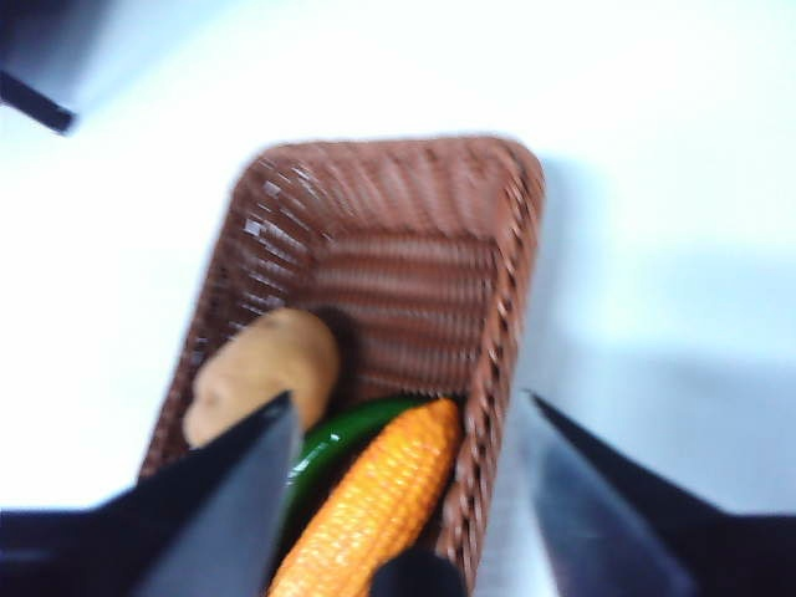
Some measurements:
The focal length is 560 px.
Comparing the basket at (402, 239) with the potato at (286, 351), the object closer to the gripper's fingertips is the potato.
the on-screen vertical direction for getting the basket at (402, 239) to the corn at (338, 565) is down
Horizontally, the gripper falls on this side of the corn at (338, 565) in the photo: right
